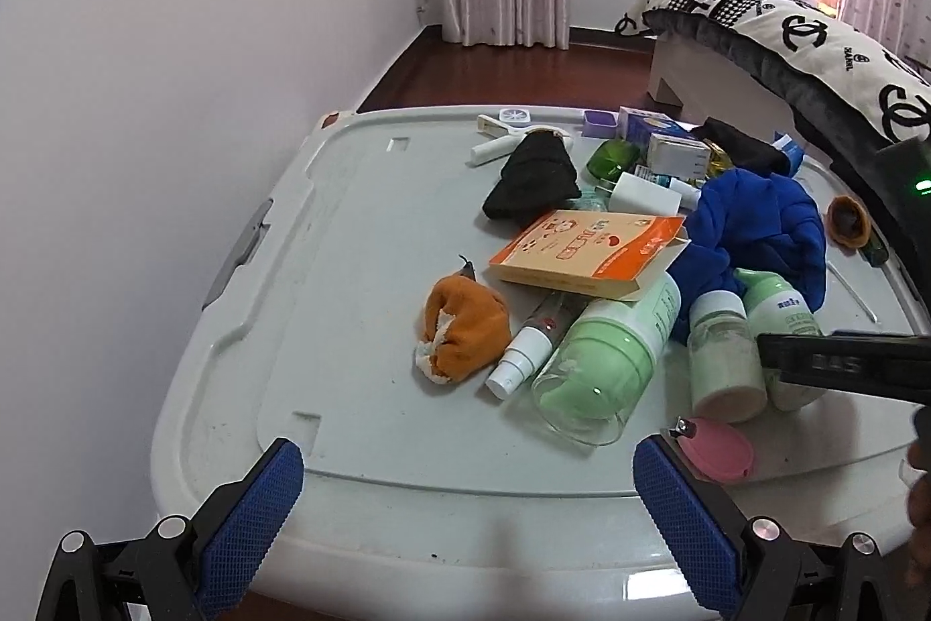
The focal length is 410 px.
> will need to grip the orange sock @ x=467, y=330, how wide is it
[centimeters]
My estimate is 6 cm.
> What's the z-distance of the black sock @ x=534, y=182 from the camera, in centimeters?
The camera is 27 cm from the black sock @ x=534, y=182.
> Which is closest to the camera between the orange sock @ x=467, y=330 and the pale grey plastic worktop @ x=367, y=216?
The orange sock, I think.
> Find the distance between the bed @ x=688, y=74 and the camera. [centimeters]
That's 91 cm.
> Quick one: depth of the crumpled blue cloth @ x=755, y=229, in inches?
Approximately 8 in.
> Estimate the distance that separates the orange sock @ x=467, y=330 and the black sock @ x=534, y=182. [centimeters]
The distance is about 13 cm.
